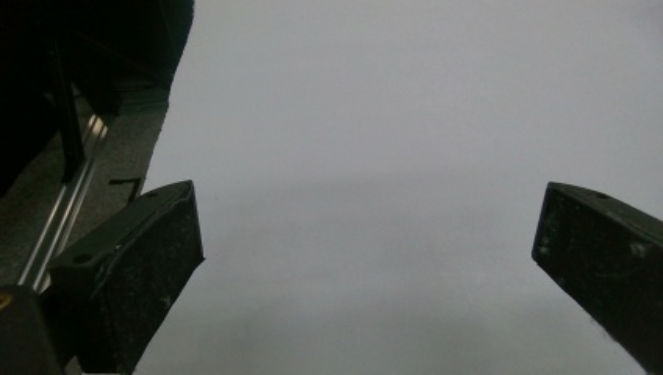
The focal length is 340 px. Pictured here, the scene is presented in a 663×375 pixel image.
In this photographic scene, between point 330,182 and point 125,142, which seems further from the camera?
point 125,142

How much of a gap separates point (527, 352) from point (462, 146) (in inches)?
4.51

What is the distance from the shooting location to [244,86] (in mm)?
254

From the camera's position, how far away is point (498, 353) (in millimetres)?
132

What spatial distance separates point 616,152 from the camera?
0.629 feet

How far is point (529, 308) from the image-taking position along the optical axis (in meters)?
0.141

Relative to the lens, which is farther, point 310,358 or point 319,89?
point 319,89

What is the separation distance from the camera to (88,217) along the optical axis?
85.6cm

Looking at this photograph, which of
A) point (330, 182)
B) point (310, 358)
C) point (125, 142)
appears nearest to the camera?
point (310, 358)

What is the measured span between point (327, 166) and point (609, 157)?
0.522ft

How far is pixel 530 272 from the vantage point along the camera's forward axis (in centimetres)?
15.0

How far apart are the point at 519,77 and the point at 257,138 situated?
19.2 centimetres

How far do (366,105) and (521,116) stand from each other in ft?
0.328

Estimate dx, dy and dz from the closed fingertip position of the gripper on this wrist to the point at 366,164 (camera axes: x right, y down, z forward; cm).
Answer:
(1.0, -1.5, 8.6)

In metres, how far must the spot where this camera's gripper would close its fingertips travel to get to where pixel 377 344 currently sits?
0.067

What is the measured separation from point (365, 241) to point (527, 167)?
10.3 centimetres

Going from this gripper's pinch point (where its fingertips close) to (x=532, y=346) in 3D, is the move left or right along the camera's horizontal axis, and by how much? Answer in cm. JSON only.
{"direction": "right", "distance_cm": 6.9}

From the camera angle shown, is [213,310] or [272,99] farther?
[272,99]

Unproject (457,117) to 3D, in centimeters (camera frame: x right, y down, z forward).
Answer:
(8.1, -4.5, 21.9)

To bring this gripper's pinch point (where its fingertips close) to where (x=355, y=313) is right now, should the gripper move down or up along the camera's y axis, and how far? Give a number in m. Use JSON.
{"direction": "down", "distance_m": 0.052}

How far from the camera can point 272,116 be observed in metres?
0.231

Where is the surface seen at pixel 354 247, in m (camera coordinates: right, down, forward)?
(0.011, 0.029, 0.164)

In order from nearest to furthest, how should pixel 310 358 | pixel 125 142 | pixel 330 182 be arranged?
1. pixel 310 358
2. pixel 330 182
3. pixel 125 142

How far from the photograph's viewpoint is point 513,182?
0.601ft

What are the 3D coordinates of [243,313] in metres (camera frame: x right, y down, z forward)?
(-0.039, 0.055, 0.148)

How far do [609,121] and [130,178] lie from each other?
1042 mm

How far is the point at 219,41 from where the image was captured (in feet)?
0.970
